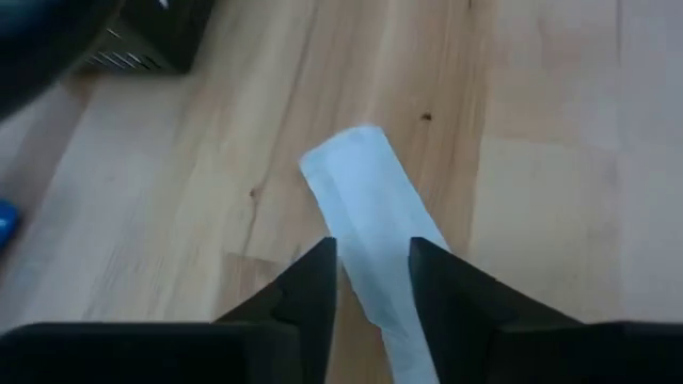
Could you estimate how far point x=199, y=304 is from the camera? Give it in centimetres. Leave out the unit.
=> 12.3
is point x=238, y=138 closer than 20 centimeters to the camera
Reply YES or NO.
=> YES
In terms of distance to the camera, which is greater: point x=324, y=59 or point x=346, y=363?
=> point x=324, y=59
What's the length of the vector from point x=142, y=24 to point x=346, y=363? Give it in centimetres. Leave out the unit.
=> 13.3
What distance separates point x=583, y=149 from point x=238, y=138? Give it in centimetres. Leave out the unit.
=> 12.8
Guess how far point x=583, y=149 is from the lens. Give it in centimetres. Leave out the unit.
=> 11.7
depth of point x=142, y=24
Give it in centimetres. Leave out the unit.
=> 11.8
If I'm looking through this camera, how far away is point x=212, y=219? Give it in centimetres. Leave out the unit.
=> 13.2
